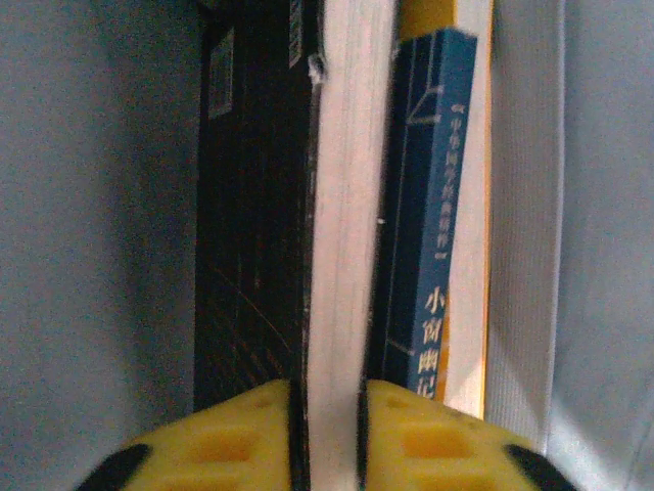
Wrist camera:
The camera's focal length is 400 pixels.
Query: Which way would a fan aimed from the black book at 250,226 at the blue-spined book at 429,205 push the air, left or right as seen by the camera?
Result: Right.
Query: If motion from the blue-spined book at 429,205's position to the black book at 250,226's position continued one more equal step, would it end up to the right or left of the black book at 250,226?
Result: Left.
